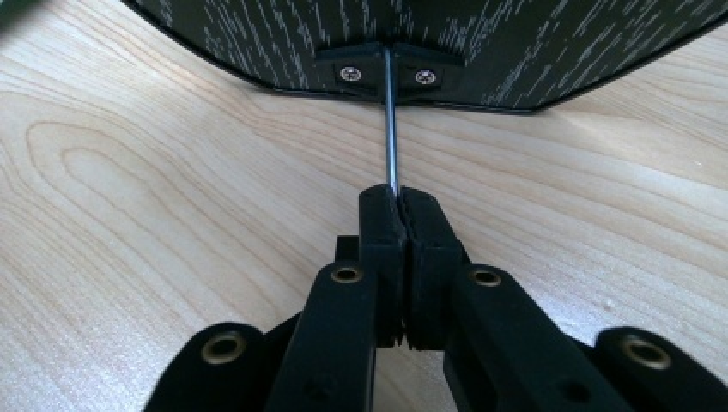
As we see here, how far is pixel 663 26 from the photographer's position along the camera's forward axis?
0.08 metres

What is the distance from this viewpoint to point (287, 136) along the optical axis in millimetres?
136

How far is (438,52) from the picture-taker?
0.311 feet

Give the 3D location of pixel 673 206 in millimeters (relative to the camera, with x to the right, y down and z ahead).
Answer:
(101, 0, 120)

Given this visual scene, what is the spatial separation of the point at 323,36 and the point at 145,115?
0.287 feet

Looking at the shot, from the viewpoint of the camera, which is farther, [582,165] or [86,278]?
[582,165]

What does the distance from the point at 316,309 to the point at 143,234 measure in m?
0.08

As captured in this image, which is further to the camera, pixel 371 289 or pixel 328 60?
pixel 328 60

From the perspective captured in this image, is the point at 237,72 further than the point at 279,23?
Yes

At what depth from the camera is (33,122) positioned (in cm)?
14.0

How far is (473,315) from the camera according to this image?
2.47 inches

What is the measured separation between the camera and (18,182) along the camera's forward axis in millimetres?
126

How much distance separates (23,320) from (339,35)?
0.12 m

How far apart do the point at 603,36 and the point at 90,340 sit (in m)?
0.15

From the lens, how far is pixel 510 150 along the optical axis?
132 millimetres

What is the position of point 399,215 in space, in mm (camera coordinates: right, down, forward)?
(9, 2, 90)

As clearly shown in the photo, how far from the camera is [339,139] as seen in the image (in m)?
0.14
